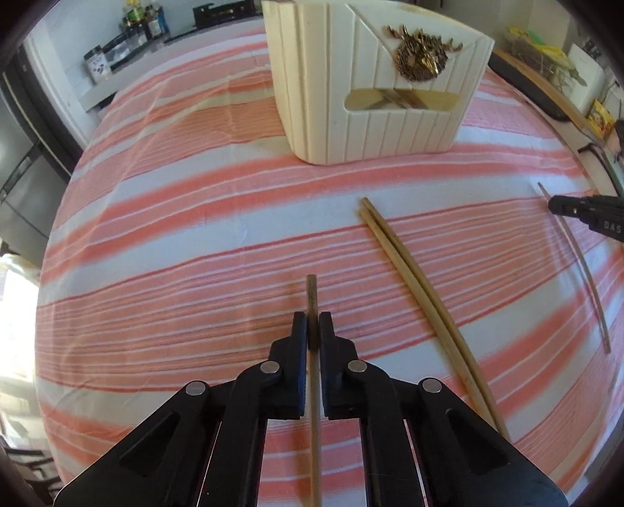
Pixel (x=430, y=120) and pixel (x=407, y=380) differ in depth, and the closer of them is pixel (x=407, y=380).
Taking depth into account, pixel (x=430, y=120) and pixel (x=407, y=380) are 183 millimetres apart.
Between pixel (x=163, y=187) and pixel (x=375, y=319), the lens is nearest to pixel (x=375, y=319).
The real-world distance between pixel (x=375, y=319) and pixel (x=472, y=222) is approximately 111 millimetres.
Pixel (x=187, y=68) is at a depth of 310 millimetres.
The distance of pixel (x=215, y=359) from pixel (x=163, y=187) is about 151 millimetres.
